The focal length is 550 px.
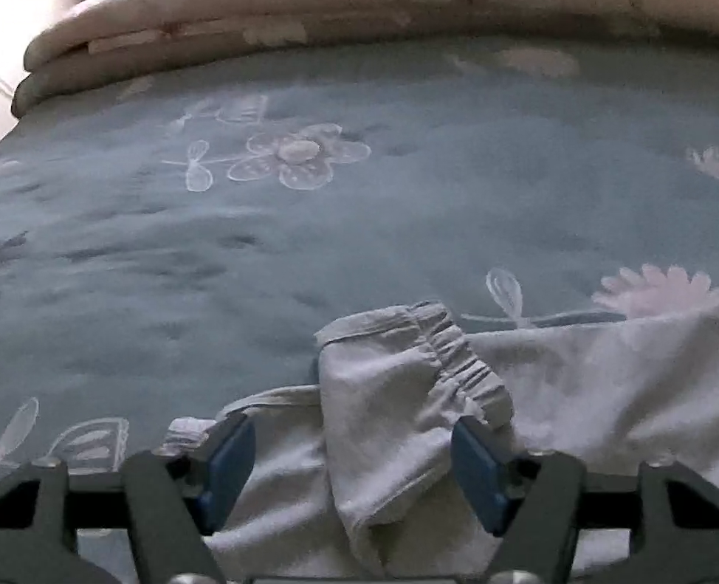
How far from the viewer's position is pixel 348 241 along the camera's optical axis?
1.728 ft

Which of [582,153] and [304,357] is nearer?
[304,357]

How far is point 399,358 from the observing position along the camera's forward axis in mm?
390

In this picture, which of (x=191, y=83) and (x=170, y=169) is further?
(x=191, y=83)

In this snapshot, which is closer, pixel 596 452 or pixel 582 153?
pixel 596 452

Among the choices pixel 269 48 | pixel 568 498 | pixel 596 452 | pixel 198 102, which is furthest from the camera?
pixel 269 48

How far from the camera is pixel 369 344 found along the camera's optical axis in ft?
1.35

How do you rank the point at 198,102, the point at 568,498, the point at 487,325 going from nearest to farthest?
the point at 568,498
the point at 487,325
the point at 198,102

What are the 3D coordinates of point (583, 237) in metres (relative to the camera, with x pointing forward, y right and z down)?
(0.494, 0.214, -0.052)

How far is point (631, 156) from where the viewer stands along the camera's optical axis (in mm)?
595

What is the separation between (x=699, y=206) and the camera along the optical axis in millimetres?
512

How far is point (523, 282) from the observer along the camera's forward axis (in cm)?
45.8

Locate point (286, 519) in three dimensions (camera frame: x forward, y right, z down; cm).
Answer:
(32.6, -4.6, 14.4)

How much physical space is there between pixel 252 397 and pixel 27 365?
0.25 meters

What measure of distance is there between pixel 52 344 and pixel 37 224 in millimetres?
263

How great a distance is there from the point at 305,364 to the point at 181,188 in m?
0.34

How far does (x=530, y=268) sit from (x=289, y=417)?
24.6 cm

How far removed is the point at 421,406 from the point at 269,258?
0.760 feet

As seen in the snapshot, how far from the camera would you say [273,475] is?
0.35 meters

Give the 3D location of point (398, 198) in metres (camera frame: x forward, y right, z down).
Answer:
(0.572, 0.041, -0.098)

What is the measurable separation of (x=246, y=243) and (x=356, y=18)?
25.56 inches

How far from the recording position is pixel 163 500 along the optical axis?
83 mm

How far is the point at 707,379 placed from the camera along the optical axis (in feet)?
1.14
